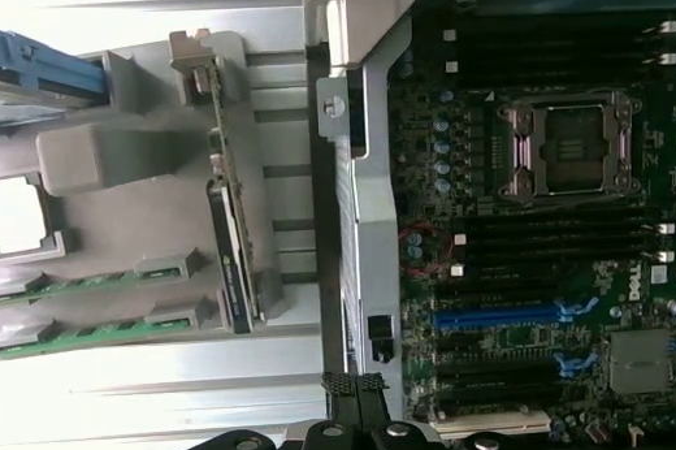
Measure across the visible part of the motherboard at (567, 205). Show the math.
Actual size ≈ 30.3 cm
Opposite edges: (567, 16), (567, 441)
Size in pixels = 441 - 16 = 425 px
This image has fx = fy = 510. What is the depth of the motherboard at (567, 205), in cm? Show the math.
Distance = focal length × actual size / size in pixels = 510 × 30.3 / 425 = 36.4 cm
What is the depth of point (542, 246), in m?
0.361
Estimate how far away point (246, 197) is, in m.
0.365
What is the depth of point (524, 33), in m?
0.340
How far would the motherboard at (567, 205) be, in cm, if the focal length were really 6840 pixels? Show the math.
Distance = focal length × actual size / size in pixels = 6840 × 30.3 / 425 = 487.7 cm
